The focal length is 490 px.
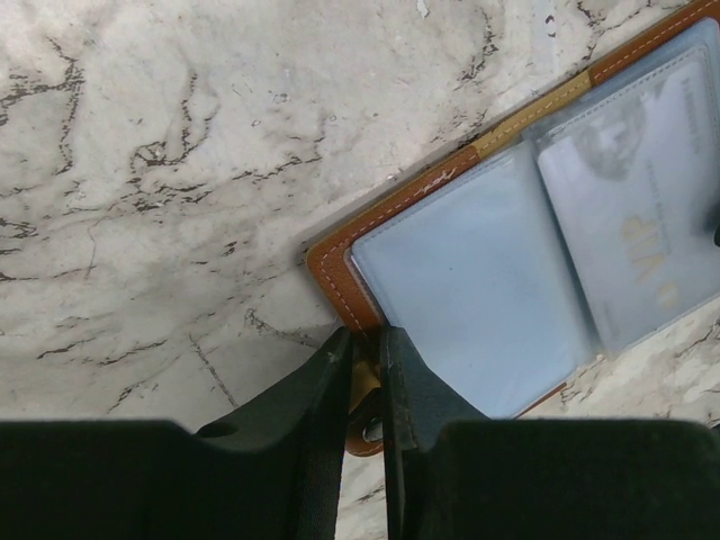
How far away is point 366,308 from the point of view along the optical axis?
0.147 metres

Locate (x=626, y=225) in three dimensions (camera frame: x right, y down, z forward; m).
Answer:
(0.089, -0.015, 0.158)

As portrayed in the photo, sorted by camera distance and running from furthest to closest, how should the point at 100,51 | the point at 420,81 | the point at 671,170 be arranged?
the point at 671,170 > the point at 420,81 > the point at 100,51

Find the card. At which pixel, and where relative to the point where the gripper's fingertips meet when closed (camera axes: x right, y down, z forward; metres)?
(640, 203), offset (0.091, -0.043, 0.007)

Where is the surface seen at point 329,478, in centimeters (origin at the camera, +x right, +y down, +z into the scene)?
(-0.6, 4.0, 9.3)

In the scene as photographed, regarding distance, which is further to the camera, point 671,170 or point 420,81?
point 671,170

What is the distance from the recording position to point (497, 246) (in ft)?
0.496

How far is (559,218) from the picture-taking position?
0.150 metres

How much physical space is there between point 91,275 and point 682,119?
181mm

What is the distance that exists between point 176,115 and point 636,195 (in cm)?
14.0

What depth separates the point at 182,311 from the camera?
5.29 inches

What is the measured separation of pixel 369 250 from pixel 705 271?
0.133 metres

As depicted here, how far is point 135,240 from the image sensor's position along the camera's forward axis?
12.5cm

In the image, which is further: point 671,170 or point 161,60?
point 671,170

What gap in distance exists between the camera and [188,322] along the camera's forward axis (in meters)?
0.136

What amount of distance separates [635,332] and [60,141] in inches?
7.45

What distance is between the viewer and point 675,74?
5.82 inches

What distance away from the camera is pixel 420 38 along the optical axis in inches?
5.02
